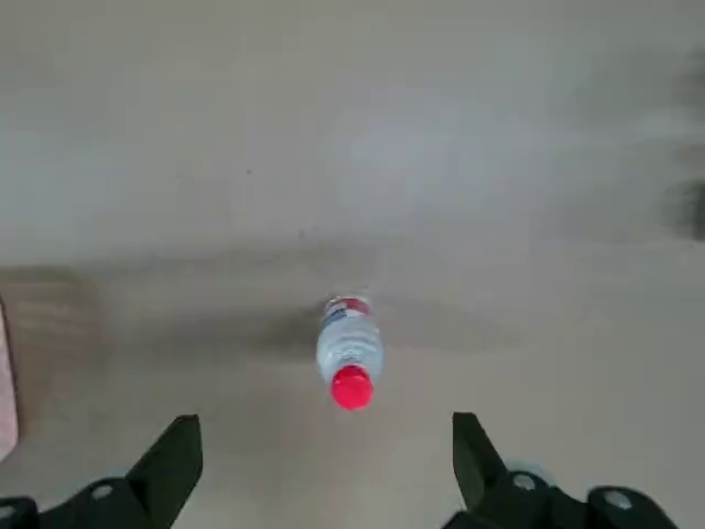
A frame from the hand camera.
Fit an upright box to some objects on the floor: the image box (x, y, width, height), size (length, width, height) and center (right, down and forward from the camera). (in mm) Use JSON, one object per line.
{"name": "clear plastic bottle", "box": [316, 295, 67, 116], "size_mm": [60, 54, 192], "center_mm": [-2, 79, 443]}

